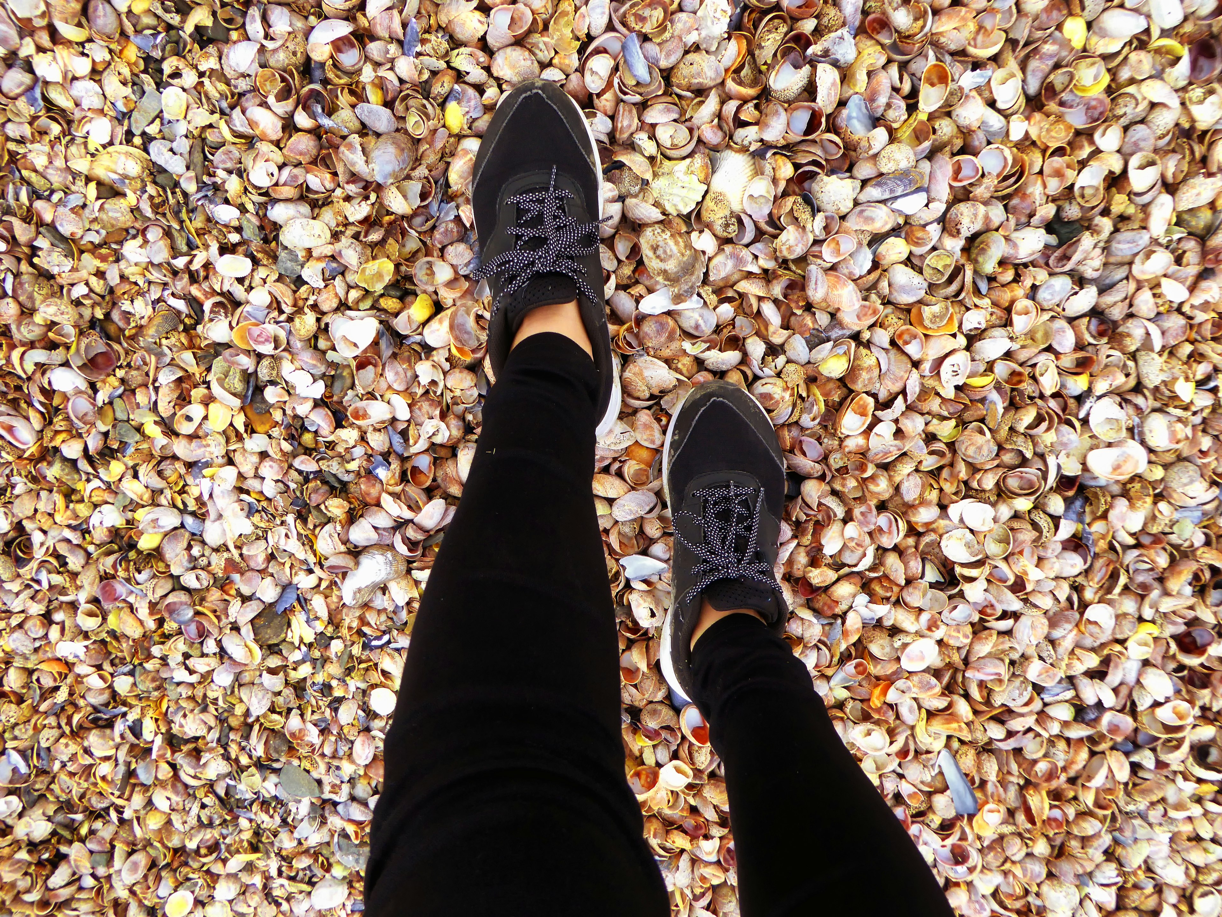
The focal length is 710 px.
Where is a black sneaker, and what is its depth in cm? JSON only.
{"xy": [542, 221], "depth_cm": 47.5}
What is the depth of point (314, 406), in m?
0.50
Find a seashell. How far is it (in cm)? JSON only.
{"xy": [727, 191], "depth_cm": 47.8}
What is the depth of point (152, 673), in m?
0.52
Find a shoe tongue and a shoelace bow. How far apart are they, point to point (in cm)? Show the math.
Shoe tongue: pixel (538, 296), depth ≈ 46.2 cm
Shoelace bow: pixel (551, 247), depth ≈ 47.1 cm
Offset across the image ≈ 3.5 cm
Depth offset = 47.1 − 46.2 = 0.9 cm
Straight-line distance = √(offset across the image² + depth offset²) = √(3.5² + 0.9²) = 3.6 cm
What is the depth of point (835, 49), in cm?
45.6
